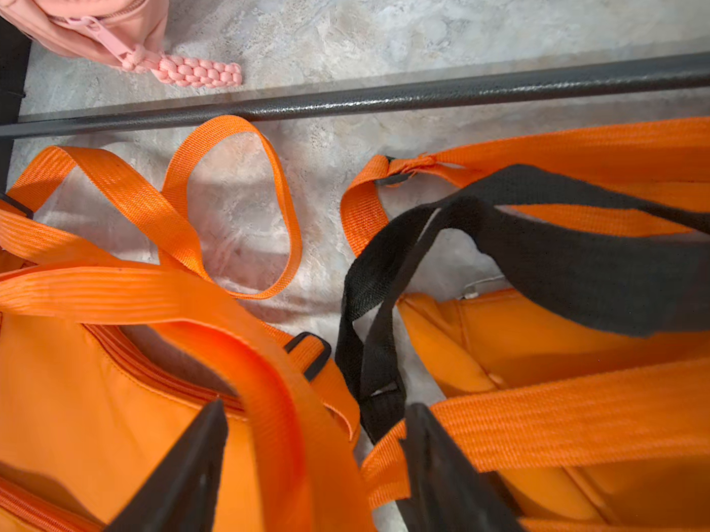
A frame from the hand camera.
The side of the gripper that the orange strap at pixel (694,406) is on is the right.
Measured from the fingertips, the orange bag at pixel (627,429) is 11 centimeters away.
